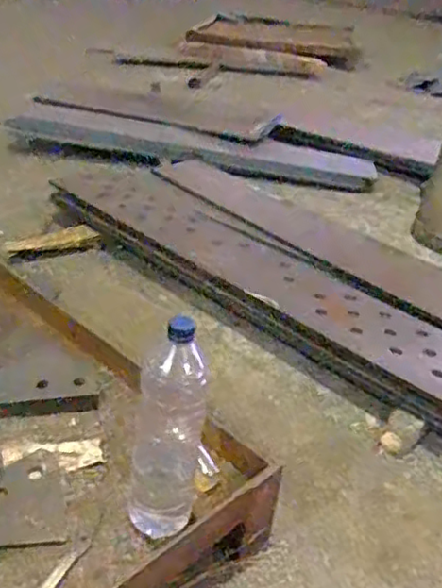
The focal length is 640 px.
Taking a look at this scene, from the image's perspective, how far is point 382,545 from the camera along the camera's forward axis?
1.030 meters

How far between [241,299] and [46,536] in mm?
802

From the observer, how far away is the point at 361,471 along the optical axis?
3.799ft

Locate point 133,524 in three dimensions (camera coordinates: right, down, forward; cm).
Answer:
(-12.0, 31.6, 86.7)

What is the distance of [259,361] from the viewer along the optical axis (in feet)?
4.635

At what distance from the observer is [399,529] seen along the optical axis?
1060 millimetres

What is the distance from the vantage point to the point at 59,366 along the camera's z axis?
1.077 metres

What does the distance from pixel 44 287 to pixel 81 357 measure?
2.175ft

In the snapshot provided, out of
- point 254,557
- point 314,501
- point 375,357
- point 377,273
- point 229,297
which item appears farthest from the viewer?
point 377,273

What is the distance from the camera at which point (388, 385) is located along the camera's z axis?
1.305 metres

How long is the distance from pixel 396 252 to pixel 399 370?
0.783 metres

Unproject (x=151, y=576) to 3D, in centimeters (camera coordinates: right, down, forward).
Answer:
(-8.7, 35.0, 78.6)

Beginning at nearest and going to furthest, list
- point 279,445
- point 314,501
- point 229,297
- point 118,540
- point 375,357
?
point 118,540
point 314,501
point 279,445
point 375,357
point 229,297

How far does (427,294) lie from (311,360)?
65.9cm

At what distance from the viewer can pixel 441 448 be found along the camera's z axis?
3.938 ft

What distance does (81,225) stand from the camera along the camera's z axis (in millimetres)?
1751

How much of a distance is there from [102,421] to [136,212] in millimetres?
802

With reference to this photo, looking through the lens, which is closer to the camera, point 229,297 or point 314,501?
point 314,501

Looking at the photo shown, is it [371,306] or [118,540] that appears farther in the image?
[371,306]

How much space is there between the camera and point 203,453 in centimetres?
91.8

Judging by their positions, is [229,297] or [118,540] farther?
[229,297]

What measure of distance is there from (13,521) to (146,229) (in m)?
1.016

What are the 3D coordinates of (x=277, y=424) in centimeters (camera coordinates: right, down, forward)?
(10.8, 25.5, 125.9)
